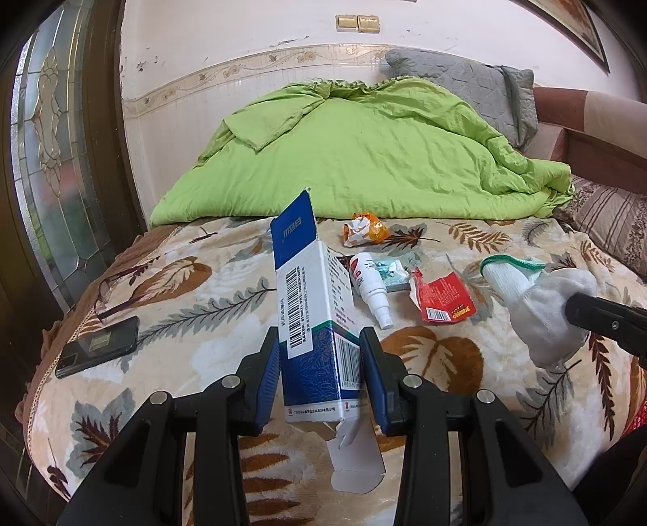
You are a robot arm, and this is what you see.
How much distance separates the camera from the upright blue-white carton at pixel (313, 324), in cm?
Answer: Looks like 9 cm.
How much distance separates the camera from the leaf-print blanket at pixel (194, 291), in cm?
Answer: Looks like 33 cm.
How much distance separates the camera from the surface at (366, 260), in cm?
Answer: Looks like 30 cm.
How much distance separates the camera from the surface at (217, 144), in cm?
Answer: Looks like 67 cm.
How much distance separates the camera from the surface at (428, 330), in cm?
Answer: Looks like 25 cm.
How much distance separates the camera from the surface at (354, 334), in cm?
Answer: Looks like 10 cm.
